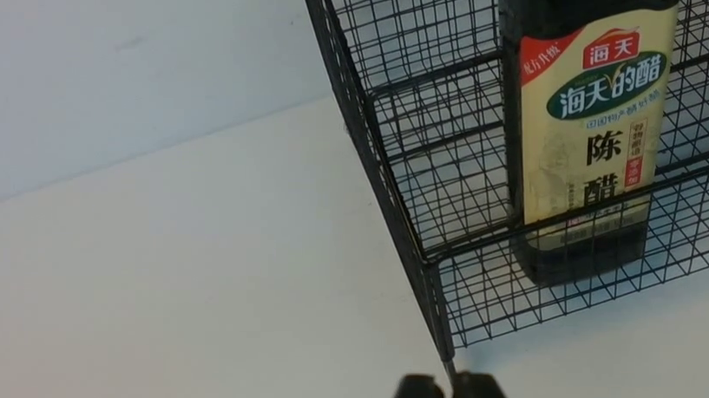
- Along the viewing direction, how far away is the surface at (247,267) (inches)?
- 19.5 inches
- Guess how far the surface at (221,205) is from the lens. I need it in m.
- 0.537 metres
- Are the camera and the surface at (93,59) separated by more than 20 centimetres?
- yes
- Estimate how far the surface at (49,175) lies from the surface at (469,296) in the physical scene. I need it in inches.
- 12.6 inches
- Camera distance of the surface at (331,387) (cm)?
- 42.3 centimetres
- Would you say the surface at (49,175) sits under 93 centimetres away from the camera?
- yes
